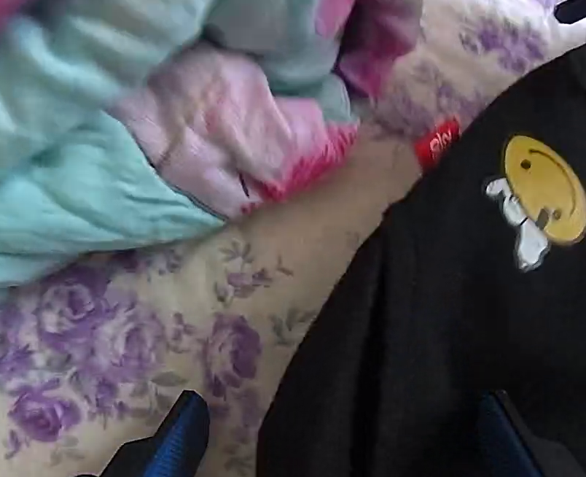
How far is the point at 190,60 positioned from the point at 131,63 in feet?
0.06

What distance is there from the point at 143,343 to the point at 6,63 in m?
0.08

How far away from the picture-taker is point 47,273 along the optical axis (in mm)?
123

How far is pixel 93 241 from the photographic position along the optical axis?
111mm

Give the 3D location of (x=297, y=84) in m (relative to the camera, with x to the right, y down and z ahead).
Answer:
(0.001, -0.046, 0.129)

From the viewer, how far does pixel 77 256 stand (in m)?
0.12

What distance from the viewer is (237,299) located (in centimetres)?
12.6

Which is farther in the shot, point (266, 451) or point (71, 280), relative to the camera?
point (71, 280)

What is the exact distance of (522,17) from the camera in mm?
230

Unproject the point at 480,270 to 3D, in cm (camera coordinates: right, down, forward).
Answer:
(5.4, 0.8, 12.1)

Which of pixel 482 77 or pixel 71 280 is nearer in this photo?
pixel 71 280

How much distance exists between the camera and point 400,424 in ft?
0.33

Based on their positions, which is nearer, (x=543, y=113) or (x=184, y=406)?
(x=184, y=406)

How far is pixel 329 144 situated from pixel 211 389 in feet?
0.25

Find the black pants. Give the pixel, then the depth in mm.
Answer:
(565,346), 108 mm

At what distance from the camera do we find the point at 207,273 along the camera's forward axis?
0.425 feet

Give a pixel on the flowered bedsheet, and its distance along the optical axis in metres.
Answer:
(113, 361), 0.115 metres

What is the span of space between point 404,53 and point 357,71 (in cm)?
1.7

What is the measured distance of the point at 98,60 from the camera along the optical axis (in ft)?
0.30
